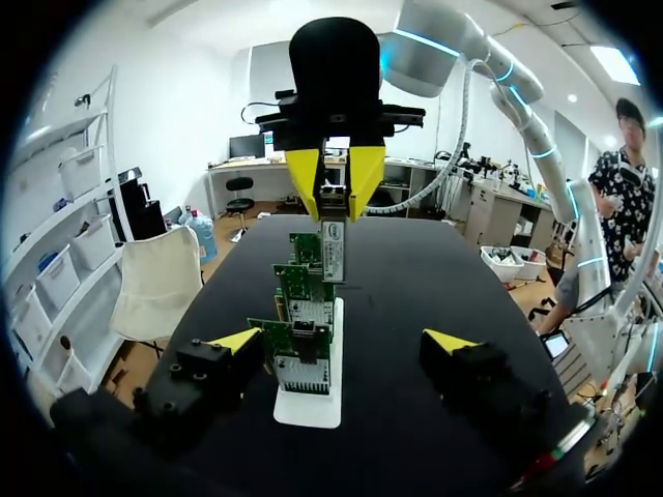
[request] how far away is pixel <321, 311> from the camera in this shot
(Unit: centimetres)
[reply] Pixel <321, 311> sits about 24.1 centimetres away.
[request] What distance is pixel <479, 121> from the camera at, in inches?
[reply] Looks like 85.4 inches.
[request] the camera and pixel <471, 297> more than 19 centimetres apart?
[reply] Yes
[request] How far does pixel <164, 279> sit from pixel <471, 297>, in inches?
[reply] Looks like 50.4 inches.
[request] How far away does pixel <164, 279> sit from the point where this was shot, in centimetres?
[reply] 85.2 centimetres or so.
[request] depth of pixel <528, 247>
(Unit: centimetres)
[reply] Close to 177.6 centimetres.
